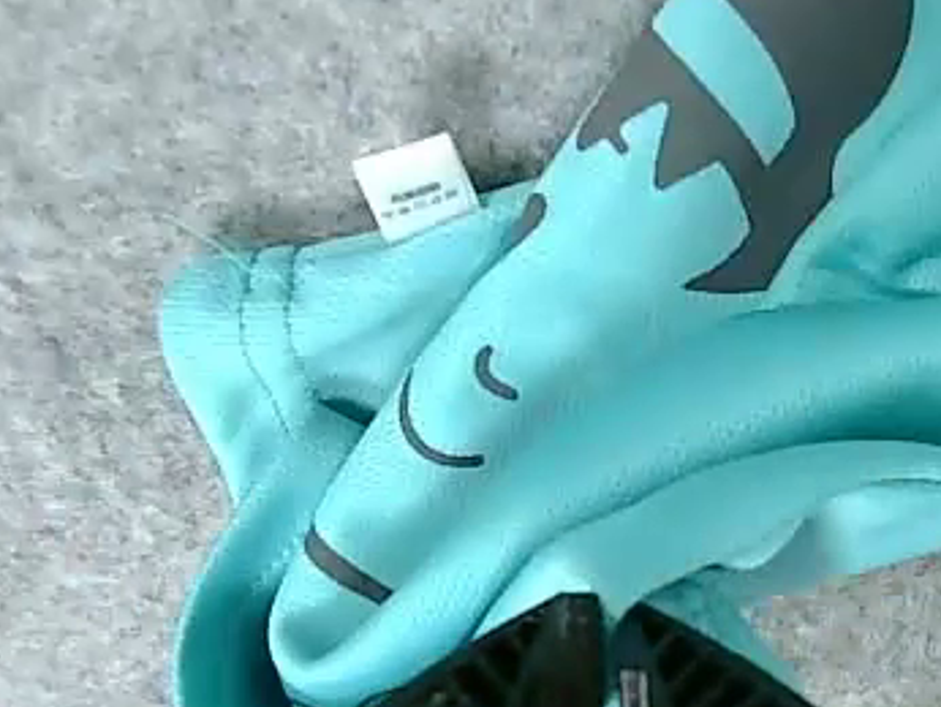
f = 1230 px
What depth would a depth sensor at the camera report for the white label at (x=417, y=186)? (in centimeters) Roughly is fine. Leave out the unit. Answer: 18
